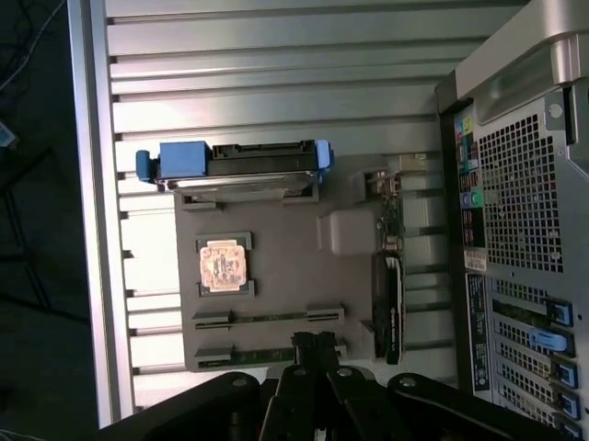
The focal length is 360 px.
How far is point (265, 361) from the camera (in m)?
0.34
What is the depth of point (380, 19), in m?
0.38
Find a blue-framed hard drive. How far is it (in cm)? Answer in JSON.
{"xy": [239, 165], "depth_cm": 21.5}
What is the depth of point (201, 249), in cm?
34.8
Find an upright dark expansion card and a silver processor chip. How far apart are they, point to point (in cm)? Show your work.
Upright dark expansion card: at (388, 299), depth ~ 29.4 cm
Silver processor chip: at (224, 265), depth ~ 34.6 cm
Offset across the image ~ 14.5 cm
Depth offset = 34.6 - 29.4 = 5.2 cm
Distance = sqrt(offset across the image**2 + depth offset**2) = sqrt(14.5**2 + 5.2**2) = 15.4 cm
